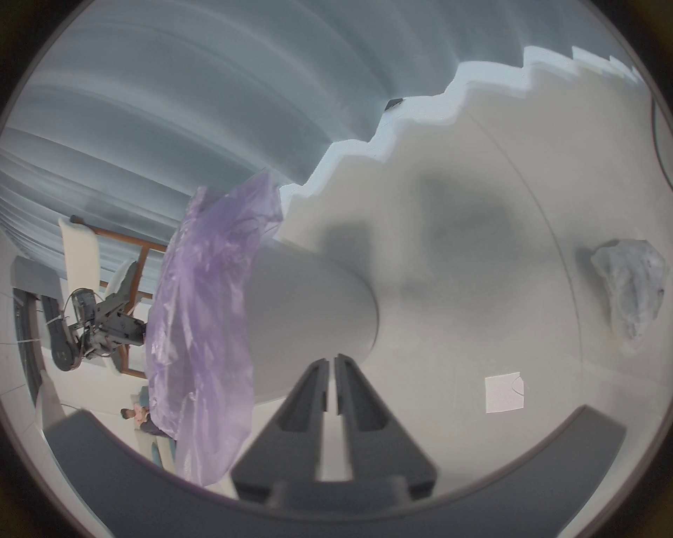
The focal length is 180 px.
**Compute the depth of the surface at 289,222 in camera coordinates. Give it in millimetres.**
489 millimetres

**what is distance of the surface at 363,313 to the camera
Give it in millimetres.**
227 millimetres

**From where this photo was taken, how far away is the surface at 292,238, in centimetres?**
45.9 centimetres

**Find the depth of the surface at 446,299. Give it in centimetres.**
20.1 centimetres

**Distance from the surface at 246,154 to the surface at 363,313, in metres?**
0.445 metres

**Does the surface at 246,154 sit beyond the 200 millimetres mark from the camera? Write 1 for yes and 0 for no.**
1

